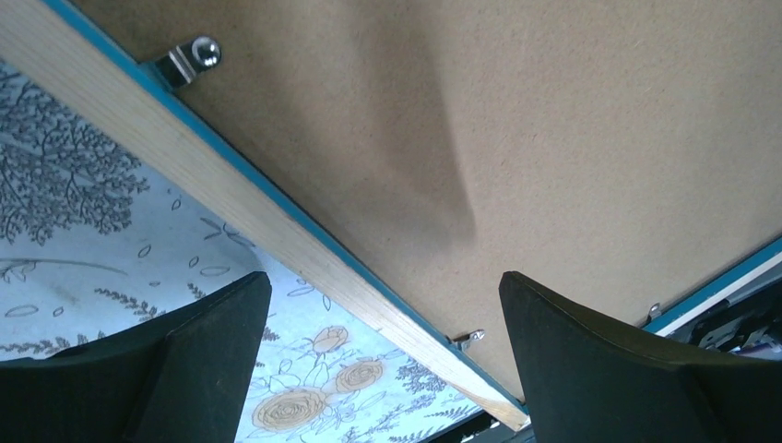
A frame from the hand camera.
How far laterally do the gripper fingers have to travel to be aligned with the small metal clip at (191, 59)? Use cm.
left by 4.7 cm
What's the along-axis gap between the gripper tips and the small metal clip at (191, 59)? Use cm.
1.1 cm
